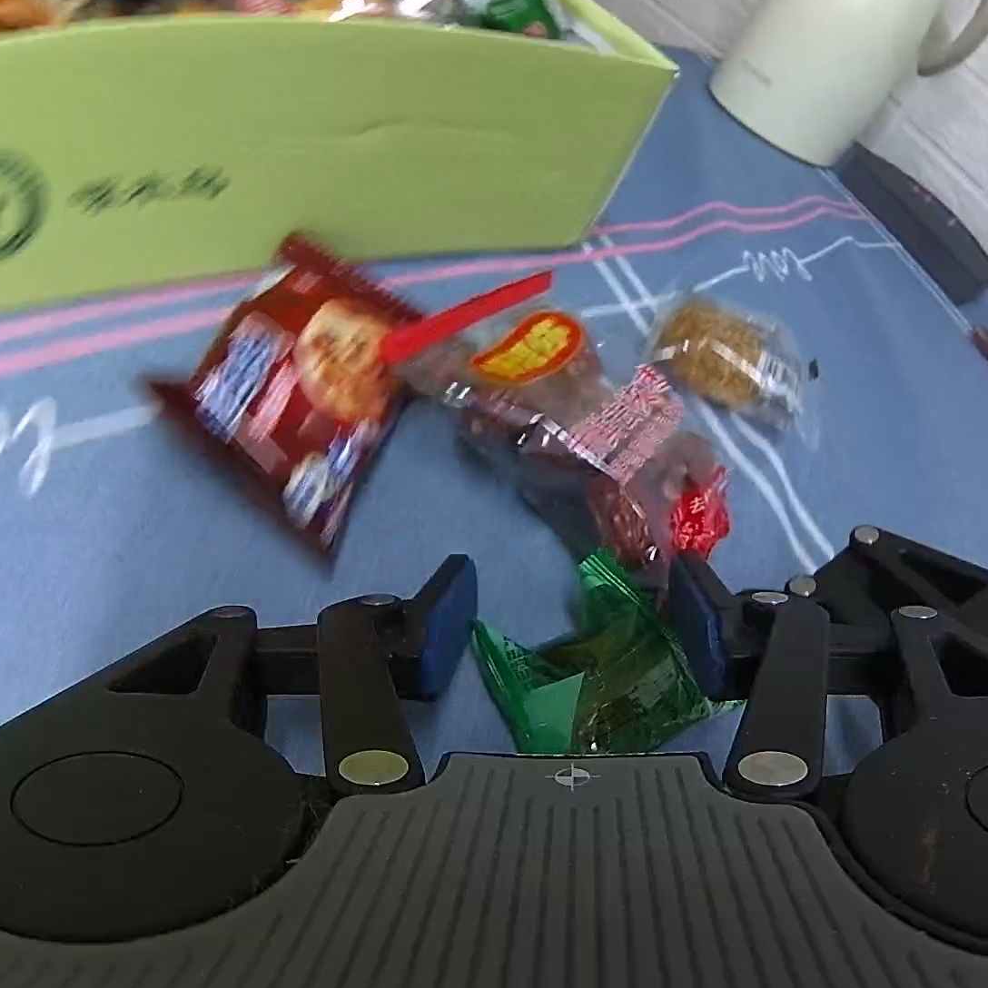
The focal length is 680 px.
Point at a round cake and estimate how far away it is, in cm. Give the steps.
Location: (726, 360)
Opposite edges: (654, 323), (800, 390)
Apparent span = sqrt((800 - 654)^2 + (390 - 323)^2) = 161 px
True span: about 6.1 cm
Depth = focal length * true span / apparent span = 680 * 6.1 / 161 = 25.8 cm
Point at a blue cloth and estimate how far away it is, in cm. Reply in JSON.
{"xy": [67, 569], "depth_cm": 12.4}
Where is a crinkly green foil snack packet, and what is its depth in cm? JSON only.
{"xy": [603, 674], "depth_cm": 13.9}
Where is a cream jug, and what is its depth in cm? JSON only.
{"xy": [839, 15], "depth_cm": 41.3}
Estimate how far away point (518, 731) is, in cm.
13.7
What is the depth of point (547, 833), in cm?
5.4
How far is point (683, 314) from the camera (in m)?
0.255
